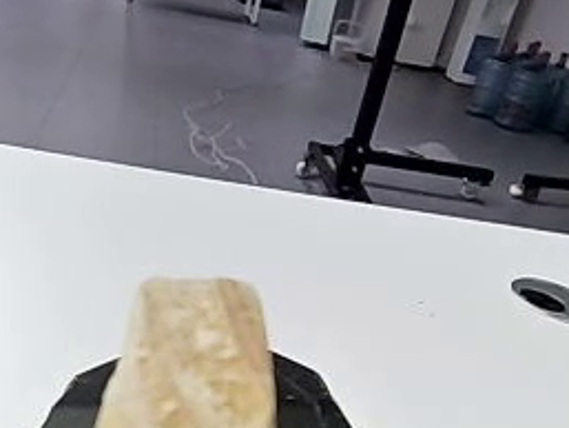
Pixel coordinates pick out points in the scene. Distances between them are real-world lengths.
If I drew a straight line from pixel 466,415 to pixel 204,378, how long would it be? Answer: 28 cm
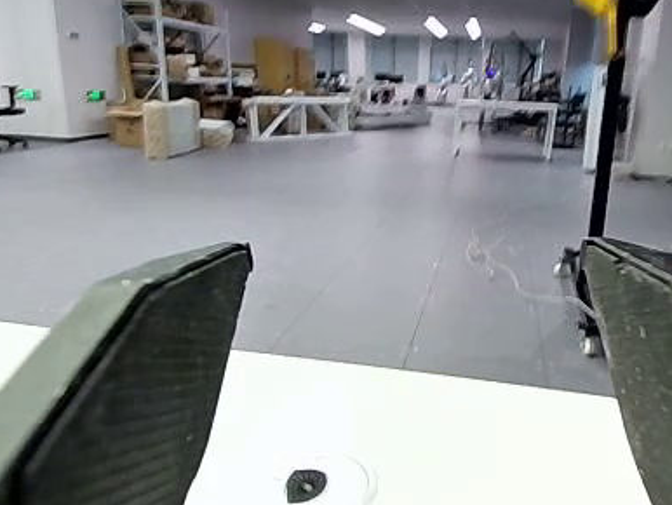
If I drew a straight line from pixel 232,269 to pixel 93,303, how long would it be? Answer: 3 cm
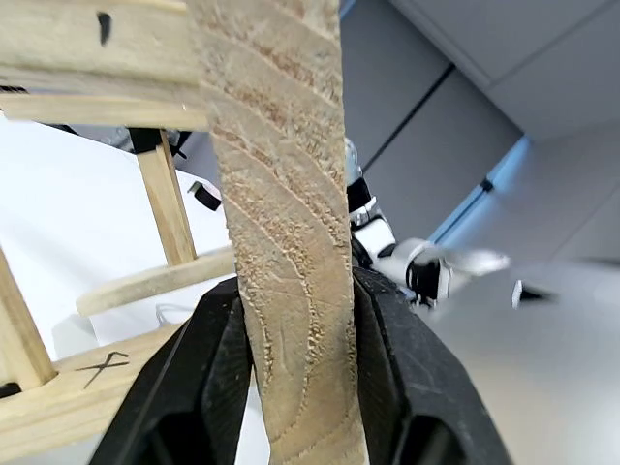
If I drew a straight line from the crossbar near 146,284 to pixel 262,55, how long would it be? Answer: 24 cm
